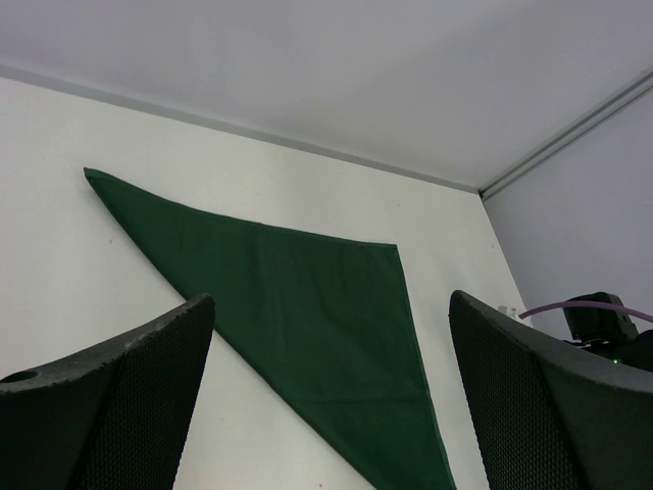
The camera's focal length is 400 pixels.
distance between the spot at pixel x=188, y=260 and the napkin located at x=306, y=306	16.5 cm
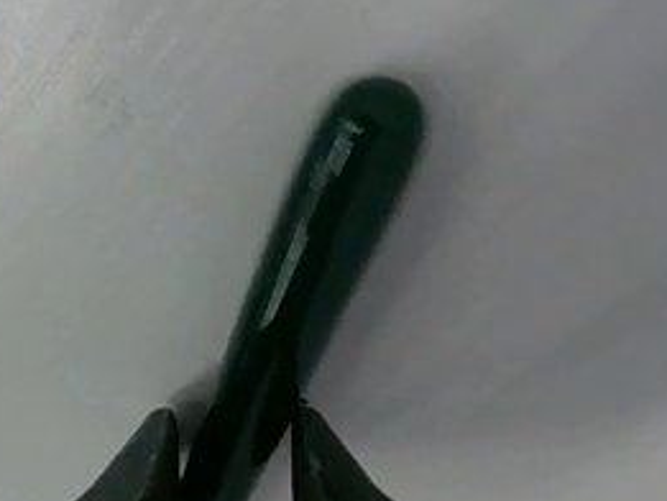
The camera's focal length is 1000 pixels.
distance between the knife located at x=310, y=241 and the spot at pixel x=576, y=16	4.1 cm
